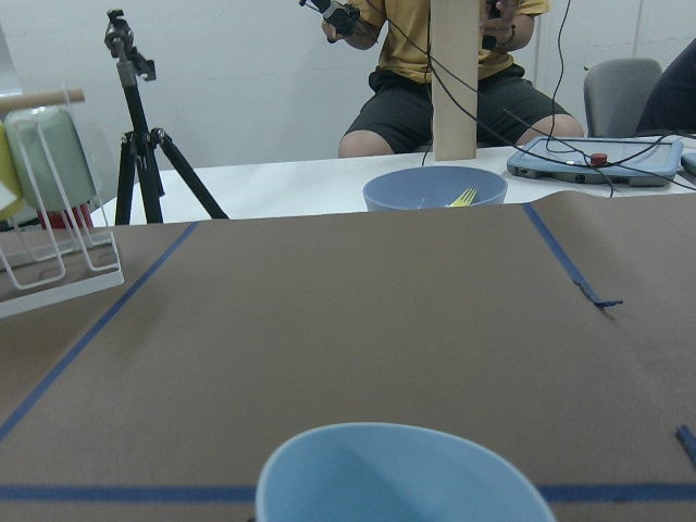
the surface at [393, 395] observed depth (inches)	12
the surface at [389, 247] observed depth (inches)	20
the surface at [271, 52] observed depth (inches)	90
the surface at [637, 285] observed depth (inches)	16
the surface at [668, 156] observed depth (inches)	37
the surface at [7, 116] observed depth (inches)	18
